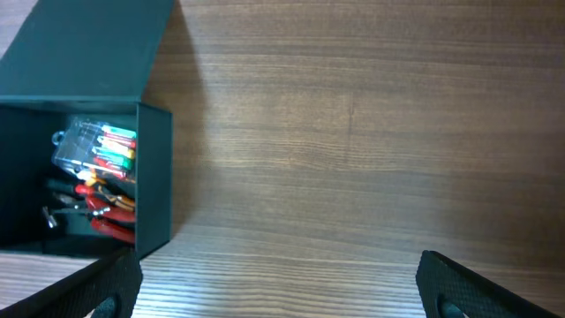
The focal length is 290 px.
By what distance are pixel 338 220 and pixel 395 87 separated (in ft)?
0.618

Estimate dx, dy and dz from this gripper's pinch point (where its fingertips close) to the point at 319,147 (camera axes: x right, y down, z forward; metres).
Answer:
(0.052, -0.048, 0.283)

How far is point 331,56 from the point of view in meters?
0.375

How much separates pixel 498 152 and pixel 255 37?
0.346m

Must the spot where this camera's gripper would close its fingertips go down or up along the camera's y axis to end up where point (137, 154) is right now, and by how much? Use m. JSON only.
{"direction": "up", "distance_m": 0.039}

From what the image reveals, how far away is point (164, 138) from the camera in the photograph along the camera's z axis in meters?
0.375

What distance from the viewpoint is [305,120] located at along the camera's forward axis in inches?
14.91

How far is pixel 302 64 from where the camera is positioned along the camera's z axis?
0.378 meters

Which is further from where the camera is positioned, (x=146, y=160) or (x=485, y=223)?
(x=485, y=223)

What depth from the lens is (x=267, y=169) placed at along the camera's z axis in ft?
1.258

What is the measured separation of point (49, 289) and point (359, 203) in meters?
0.348

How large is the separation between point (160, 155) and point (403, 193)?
0.316 m

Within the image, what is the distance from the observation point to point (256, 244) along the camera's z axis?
0.386 metres

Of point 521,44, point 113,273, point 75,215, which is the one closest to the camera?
point 113,273

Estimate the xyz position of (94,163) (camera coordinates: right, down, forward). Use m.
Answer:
(-0.243, 0.007, 0.374)

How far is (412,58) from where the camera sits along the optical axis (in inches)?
14.44

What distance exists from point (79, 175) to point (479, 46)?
0.553 meters

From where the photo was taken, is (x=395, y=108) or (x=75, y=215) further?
(x=75, y=215)

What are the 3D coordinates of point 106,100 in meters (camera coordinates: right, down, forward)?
(-0.192, -0.064, 0.315)

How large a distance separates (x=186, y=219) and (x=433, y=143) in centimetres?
34.3

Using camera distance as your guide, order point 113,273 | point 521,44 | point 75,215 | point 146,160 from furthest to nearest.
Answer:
1. point 75,215
2. point 521,44
3. point 146,160
4. point 113,273

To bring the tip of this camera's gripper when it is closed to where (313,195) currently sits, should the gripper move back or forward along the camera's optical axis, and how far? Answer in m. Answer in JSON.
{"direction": "forward", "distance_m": 0.284}

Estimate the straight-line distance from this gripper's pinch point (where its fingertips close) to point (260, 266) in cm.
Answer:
31.2

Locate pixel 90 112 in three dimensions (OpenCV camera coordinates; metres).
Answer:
(-0.260, -0.063, 0.391)

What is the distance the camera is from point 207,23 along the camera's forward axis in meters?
0.388

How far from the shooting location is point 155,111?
1.152 feet
